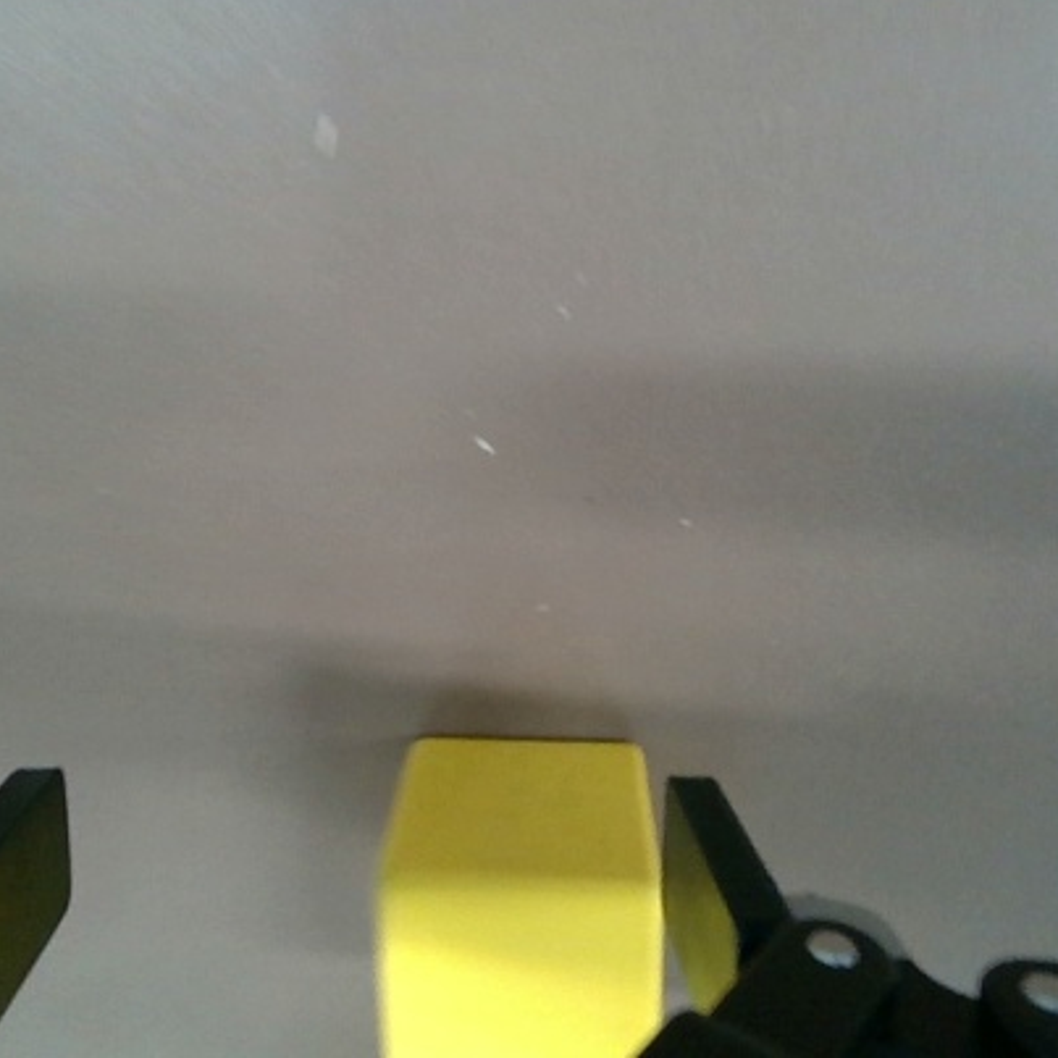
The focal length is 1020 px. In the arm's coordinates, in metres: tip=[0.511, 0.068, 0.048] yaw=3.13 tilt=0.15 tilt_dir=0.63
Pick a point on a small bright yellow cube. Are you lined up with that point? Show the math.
Small bright yellow cube: pixel (521, 886)
Spot straight below the gripper: (418, 662)
Offset right in the picture ~ 0.023 m
Offset up in the picture ~ -0.017 m
Picture right, in the arm's axes = (cos(yaw), sin(yaw)) = (cos(3.13), sin(3.13)) = (-1.000, 0.012)
Picture up, in the arm's axes = (-sin(yaw), cos(yaw)) = (-0.012, -1.000)
Move = offset right * picture right + offset up * picture up = 0.023 * (-1.000, 0.012) + (-0.017) * (-0.012, -1.000) = (-0.023, 0.017) m
New position = tip + move = (0.511, 0.068) + (-0.023, 0.017) = (0.488, 0.085) m
Distance to move = sqrt((-0.023)**2 + 0.017**2) = 0.029 m
Lined up (within 0.02 m)? 0.029 >= 0.02, so no
